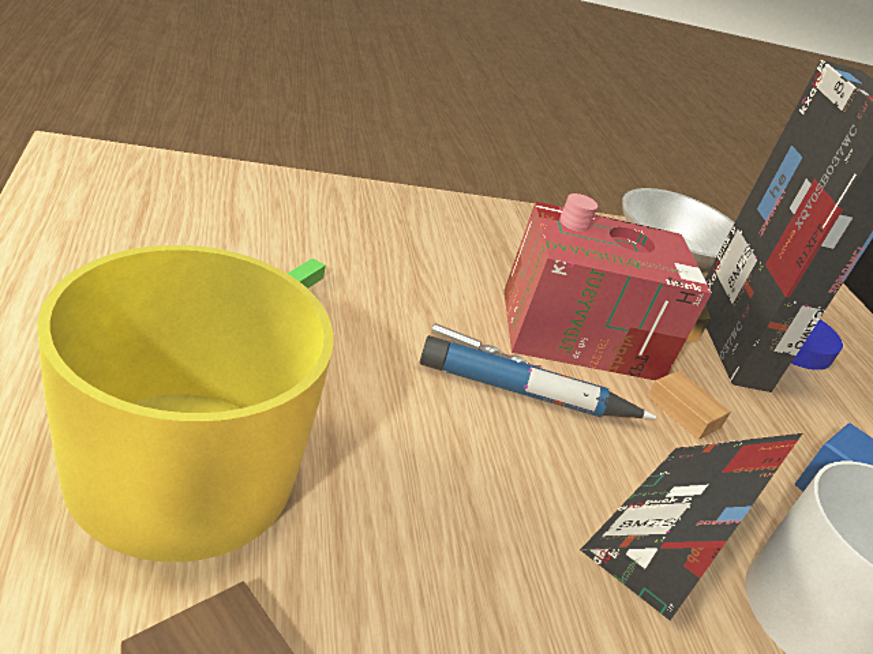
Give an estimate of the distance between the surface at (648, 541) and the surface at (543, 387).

11.9 cm

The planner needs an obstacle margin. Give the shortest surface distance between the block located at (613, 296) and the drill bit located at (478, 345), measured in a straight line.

0.8 cm

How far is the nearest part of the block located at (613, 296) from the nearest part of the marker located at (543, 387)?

2.6 cm

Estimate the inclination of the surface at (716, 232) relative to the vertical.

40°

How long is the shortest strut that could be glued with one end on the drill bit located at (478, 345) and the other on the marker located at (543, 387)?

1.0 cm

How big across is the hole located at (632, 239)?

3.0 cm

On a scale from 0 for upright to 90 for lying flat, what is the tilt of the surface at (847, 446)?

90°

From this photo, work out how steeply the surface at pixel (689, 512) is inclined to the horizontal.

47°

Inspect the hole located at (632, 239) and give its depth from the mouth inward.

0.7 cm

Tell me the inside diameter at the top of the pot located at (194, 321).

10.3 cm

